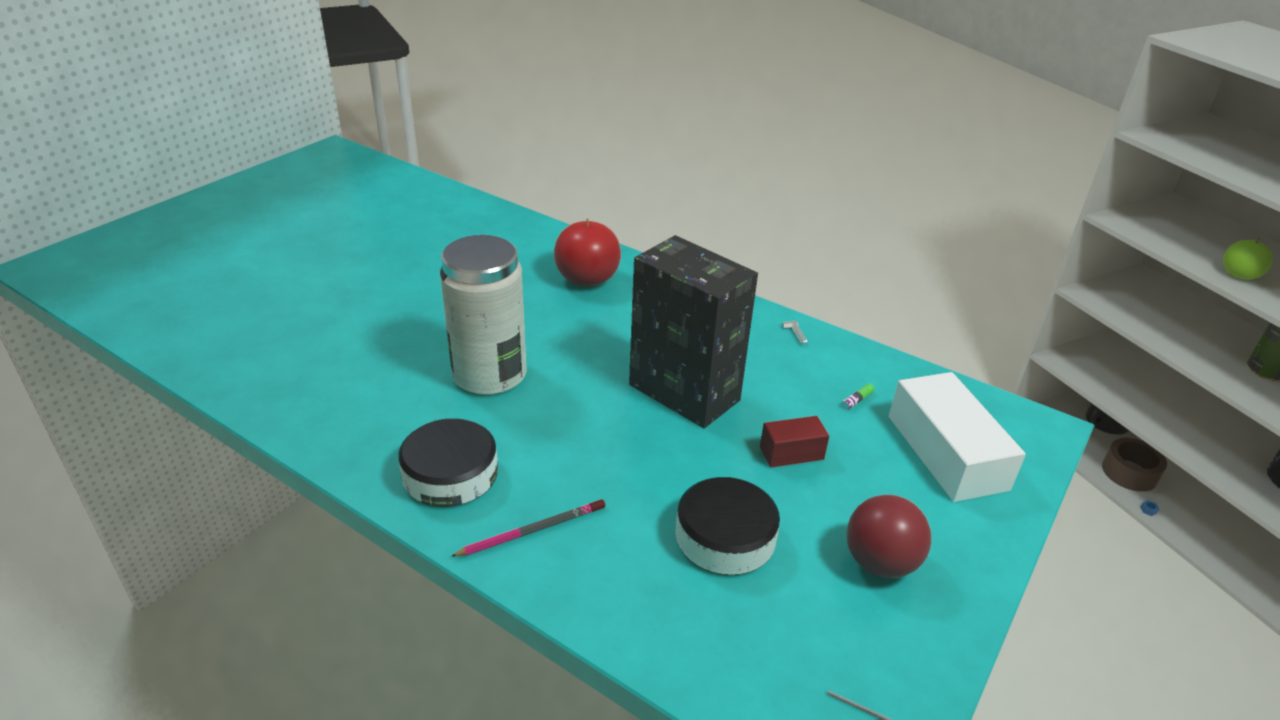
depth of the box near x=690, y=328 - 81 cm
the can near x=448, y=462 distance to camera - 76 cm
depth order the spot at x=948, y=26 vs the battery near x=858, y=396 - farther - the spot at x=948, y=26
d(the can near x=448, y=462, the battery near x=858, y=396) - 41 cm
camera-to-spot at x=870, y=561 distance - 69 cm
